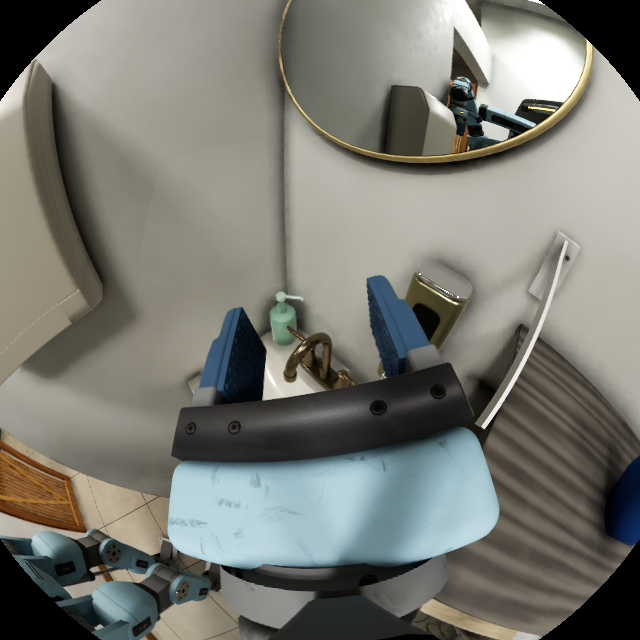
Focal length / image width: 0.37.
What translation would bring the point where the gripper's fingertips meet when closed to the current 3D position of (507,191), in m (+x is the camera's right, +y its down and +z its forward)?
(0.210, -0.139, 0.038)

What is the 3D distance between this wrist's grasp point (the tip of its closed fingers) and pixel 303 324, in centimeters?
53.8

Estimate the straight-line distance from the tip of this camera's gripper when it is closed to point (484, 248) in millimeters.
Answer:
241

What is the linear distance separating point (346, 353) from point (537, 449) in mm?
474

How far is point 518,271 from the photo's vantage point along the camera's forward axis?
7.97 inches

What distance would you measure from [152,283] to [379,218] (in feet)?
1.34

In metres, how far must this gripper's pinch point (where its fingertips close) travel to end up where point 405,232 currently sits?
0.25

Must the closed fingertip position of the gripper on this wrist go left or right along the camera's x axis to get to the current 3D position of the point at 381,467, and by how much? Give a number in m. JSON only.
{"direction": "right", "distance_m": 0.020}

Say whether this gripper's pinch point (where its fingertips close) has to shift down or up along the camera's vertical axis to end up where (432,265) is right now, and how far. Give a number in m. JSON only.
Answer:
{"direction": "up", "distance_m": 0.069}

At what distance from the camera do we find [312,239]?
460mm

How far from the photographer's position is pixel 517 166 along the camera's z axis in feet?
0.47

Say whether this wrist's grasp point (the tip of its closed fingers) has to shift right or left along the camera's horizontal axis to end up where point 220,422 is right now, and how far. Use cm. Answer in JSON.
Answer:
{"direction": "left", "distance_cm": 2.6}

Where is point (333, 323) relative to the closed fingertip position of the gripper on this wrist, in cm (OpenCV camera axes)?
(3.7, 1.0, 42.0)

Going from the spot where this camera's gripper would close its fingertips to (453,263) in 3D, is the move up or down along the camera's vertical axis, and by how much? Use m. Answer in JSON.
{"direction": "up", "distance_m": 0.074}

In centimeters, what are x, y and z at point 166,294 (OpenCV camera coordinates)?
(-29.9, -5.0, 38.5)

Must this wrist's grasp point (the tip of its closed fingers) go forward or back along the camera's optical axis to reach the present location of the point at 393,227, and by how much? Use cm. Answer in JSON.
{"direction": "forward", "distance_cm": 18.1}

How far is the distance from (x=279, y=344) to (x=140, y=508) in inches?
56.05

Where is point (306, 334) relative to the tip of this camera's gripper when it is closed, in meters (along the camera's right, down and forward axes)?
(-0.034, 0.043, 0.544)

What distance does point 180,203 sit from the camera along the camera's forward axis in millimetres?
312

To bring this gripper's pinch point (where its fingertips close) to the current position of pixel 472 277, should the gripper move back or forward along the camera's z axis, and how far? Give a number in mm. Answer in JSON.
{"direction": "forward", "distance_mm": 125}
